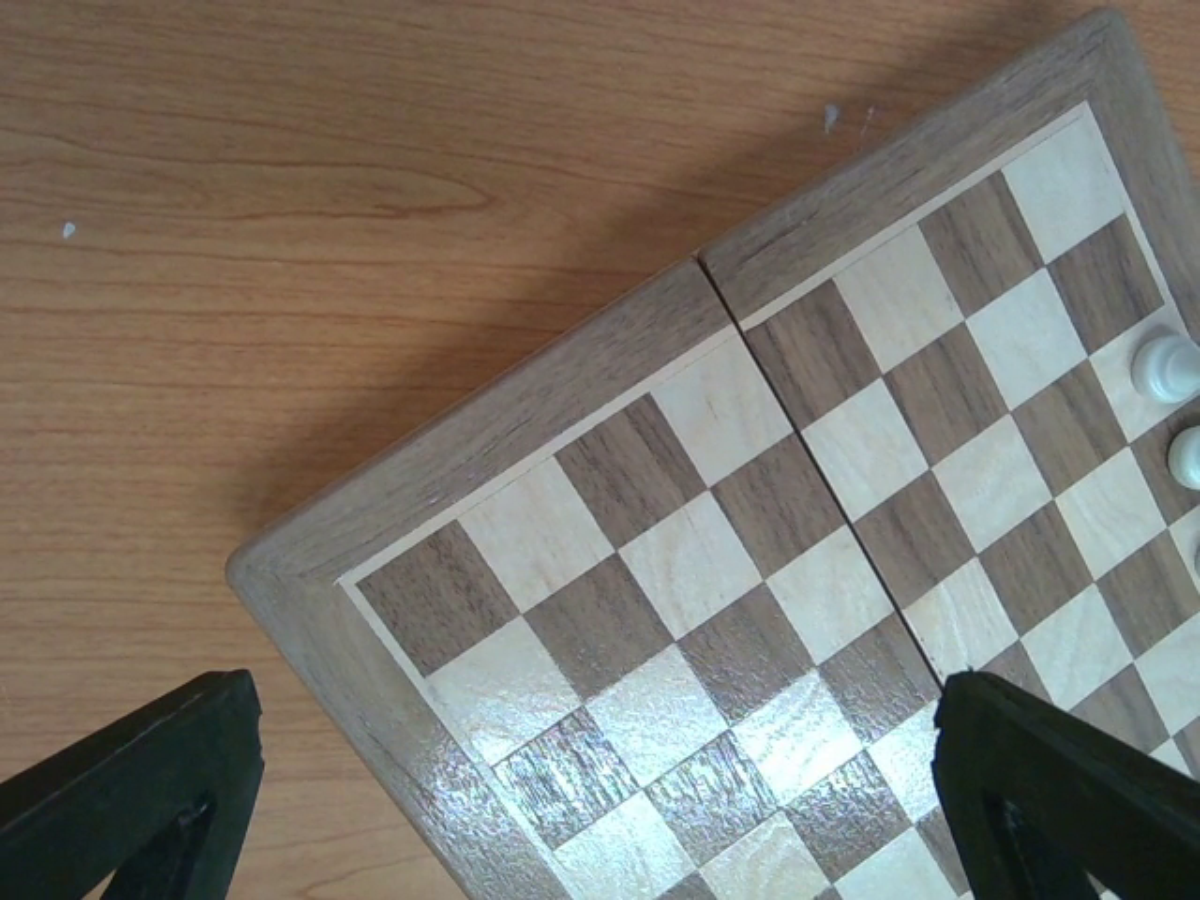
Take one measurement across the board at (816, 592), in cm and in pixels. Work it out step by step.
True size ≈ 24.1 cm
Endpoints: (419, 830), (1141, 398)
Size in the image = √((1141 - 419)² + (830 - 398)²) = 841 px
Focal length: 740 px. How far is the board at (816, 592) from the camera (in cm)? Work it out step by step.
Depth = focal length · true size / size in the image = 740 · 24.1 / 841 = 21.2 cm
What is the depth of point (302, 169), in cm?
19.5
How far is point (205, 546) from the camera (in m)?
0.200
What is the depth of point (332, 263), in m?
0.199
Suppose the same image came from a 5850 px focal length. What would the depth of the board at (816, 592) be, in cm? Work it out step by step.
Depth = focal length · true size / size in the image = 5850 · 24.1 / 841 = 167.6 cm
